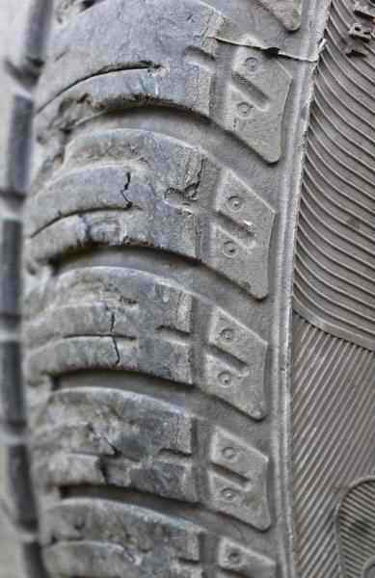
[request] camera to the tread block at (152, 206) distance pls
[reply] The camera is 35.4 centimetres from the tread block at (152, 206).
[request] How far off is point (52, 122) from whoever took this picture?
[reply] Point (52, 122) sits about 40.5 centimetres away.
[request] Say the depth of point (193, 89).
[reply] 35.4 centimetres.
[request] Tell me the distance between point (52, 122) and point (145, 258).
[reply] roughly 7.3 centimetres
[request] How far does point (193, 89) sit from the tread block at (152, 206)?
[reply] About 3.6 centimetres apart.
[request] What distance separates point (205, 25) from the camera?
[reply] Close to 35.6 centimetres.
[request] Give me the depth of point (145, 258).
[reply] The depth is 35.9 centimetres.
